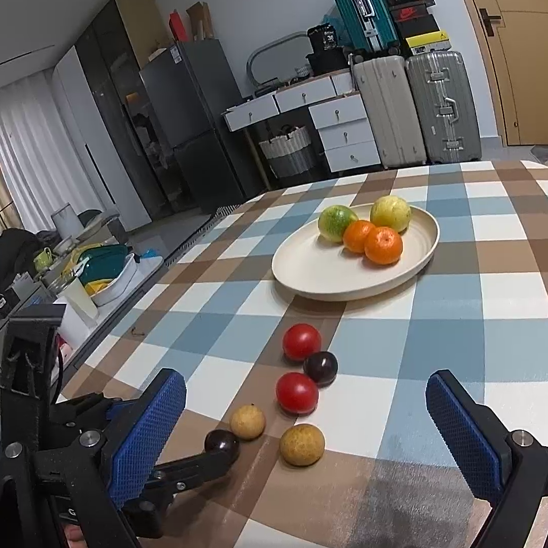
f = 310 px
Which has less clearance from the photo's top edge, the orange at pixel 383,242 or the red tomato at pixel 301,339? The orange
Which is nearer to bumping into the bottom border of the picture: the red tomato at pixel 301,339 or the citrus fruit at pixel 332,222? The red tomato
